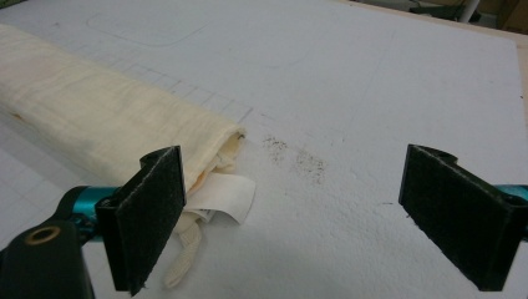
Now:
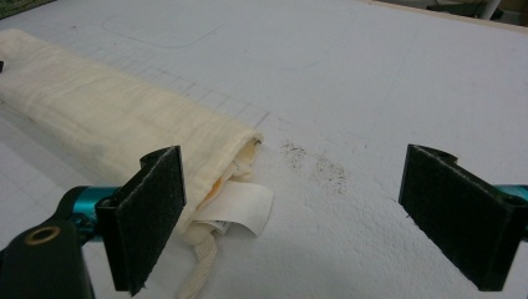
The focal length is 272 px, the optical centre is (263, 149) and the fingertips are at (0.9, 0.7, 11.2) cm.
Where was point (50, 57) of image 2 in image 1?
[38, 52]
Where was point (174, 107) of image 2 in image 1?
[162, 105]
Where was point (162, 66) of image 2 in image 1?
[148, 64]
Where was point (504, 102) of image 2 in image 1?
[473, 99]
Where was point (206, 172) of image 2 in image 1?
[191, 165]
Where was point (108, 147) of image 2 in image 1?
[99, 142]
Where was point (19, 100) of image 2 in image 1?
[7, 93]
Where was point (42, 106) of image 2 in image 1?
[32, 101]
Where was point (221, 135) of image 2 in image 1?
[205, 130]
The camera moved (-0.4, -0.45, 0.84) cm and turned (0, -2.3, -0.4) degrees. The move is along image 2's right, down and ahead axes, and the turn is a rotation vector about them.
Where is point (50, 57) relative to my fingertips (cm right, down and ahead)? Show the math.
Match in image 1: (38, 52)
Lens distortion: small
With the camera's turn undone = (38, 52) rotated by (0, 2.3, 0.4) degrees = (56, 54)
Parallax in x = 56 - 50 = 6 px, too small to triangulate
Estimated depth ≈ 23.5 cm
Right of the camera ≈ -18.7 cm
Down from the camera ≈ -8.0 cm
From the fingertips = (right, down, depth) - fingertips = (-18.7, -8.0, 23.5) - (0.9, 0.7, 11.2) = (-19.6, -8.7, 12.3) cm
Between the fingers? no
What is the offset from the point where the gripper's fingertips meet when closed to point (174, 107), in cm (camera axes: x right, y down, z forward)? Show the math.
Match in image 1: (162, 105)
Lens distortion: small
With the camera's turn undone = (162, 105) rotated by (0, 2.3, 0.4) degrees = (175, 105)
Parallax in y = 105 - 107 = -2 px, too small to triangulate
Estimated depth ≈ 18.5 cm
Right of the camera = (x - centre x) · depth / focal length = (174 - 263) · 18.5 / 272 = -6.1 cm
Down from the camera = (y - centre y) · depth / focal length = (107 - 149) · 18.5 / 272 = -2.9 cm
From the fingertips = (right, down, depth) - fingertips = (-6.1, -2.9, 18.5) - (0.9, 0.7, 11.2) = (-7.0, -3.6, 7.3) cm
Between the fingers? no
